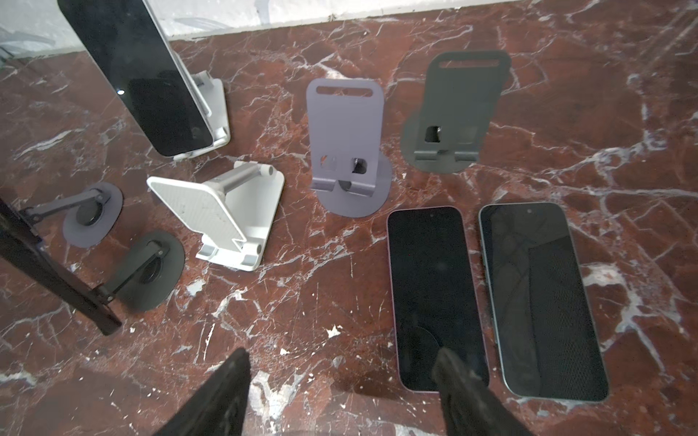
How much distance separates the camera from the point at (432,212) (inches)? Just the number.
9.4
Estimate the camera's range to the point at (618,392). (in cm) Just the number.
18.3
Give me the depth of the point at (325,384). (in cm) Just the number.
21.6
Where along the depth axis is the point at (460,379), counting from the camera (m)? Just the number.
0.072
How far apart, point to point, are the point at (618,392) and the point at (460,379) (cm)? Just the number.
21.9
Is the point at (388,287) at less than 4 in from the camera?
No
